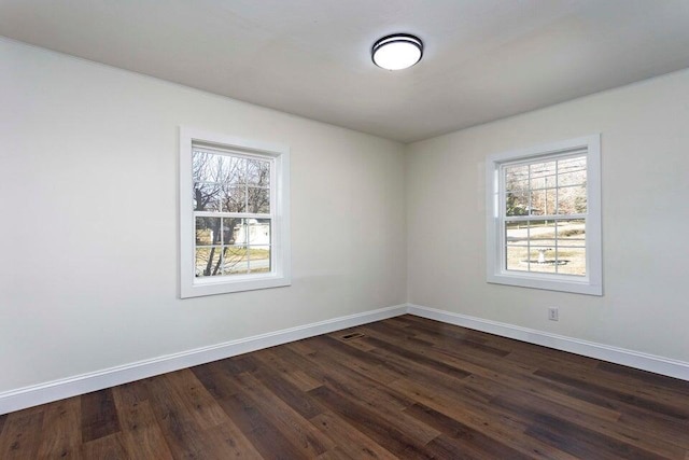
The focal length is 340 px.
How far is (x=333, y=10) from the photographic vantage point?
6.59ft

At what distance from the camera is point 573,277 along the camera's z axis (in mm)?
3467

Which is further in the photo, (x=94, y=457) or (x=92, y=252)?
(x=92, y=252)

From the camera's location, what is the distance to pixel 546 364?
3072 millimetres

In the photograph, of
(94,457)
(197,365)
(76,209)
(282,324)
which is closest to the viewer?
(94,457)

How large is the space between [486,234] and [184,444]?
359cm

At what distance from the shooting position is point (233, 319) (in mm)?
3344

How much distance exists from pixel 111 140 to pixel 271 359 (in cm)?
235

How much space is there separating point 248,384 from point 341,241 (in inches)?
79.9

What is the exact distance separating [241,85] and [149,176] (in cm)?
114

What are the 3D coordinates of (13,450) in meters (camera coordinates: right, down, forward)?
(-1.87, 1.25, 1.91)

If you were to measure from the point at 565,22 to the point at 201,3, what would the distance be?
2232mm

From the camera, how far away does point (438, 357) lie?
326 cm

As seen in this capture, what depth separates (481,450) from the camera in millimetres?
1879

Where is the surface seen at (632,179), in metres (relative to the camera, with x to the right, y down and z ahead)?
(2.59, -0.45, 3.02)

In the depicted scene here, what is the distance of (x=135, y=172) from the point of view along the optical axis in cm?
282

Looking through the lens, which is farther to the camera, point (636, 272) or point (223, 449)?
point (636, 272)

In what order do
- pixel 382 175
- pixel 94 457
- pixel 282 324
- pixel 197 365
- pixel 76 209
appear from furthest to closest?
pixel 382 175, pixel 282 324, pixel 197 365, pixel 76 209, pixel 94 457

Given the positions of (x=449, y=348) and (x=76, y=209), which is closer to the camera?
(x=76, y=209)

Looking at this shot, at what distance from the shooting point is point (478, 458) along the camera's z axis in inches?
71.5

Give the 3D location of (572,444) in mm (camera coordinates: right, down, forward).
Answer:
(1308, 1231, 1933)

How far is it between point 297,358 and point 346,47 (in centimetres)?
273

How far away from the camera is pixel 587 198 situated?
3322 mm
